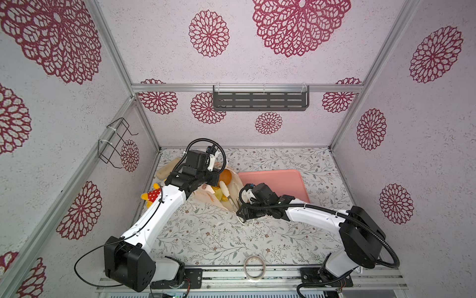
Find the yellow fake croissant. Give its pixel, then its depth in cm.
(217, 191), 88.1 cm
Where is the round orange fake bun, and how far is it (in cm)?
(225, 176), 93.2 cm
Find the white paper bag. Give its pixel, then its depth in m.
(236, 186), 0.959 m
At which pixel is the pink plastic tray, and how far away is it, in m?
(292, 184), 1.059 m
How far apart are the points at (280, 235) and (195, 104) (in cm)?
81.8
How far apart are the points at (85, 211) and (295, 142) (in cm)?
117.7
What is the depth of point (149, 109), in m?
1.056
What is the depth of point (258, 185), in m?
0.705
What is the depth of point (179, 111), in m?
1.069
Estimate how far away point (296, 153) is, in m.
1.211
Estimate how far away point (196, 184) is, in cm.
59.0
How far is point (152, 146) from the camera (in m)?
1.235
